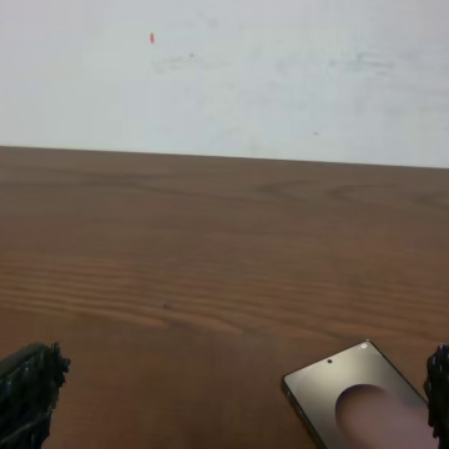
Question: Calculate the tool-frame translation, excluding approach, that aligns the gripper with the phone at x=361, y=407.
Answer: Right 7.3 cm / down 14.4 cm

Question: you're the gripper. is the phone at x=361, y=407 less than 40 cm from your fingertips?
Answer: Yes

